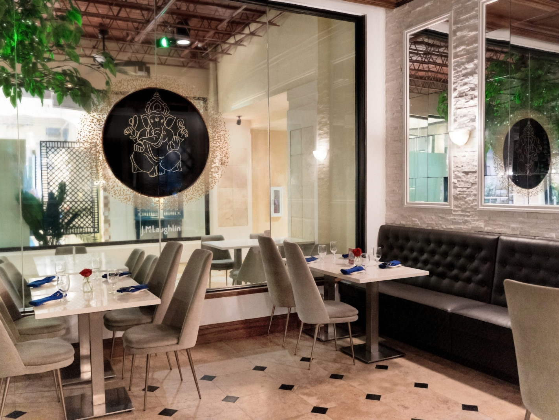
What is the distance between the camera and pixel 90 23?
410cm

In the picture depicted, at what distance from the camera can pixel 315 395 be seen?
3.40m

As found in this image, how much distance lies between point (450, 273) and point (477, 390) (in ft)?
4.03

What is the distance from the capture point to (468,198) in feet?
14.7

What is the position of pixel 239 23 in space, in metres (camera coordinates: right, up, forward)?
(-0.39, 1.83, 4.72)

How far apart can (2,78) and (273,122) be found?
2422 millimetres

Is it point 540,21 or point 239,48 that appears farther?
point 239,48

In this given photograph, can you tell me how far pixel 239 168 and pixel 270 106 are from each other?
0.72 meters

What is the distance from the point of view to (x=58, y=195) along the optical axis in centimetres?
404

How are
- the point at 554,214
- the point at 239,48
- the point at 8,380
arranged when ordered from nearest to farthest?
the point at 8,380, the point at 554,214, the point at 239,48

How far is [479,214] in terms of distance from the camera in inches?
173

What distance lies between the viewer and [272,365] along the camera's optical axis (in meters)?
3.99

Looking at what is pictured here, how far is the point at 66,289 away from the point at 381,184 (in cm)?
359

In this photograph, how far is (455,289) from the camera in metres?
4.41

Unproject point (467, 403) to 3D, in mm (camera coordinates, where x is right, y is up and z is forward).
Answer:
(1256, -1293, 3265)

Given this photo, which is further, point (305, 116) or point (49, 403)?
point (305, 116)

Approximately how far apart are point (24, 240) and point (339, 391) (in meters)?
2.79

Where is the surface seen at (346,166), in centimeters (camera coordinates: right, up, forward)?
(73, 48, 536)

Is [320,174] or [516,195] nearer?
[516,195]

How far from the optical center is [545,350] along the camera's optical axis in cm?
215

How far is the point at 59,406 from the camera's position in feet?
10.7

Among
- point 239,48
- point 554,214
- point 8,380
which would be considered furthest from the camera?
point 239,48

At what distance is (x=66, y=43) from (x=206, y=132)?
4.64 ft
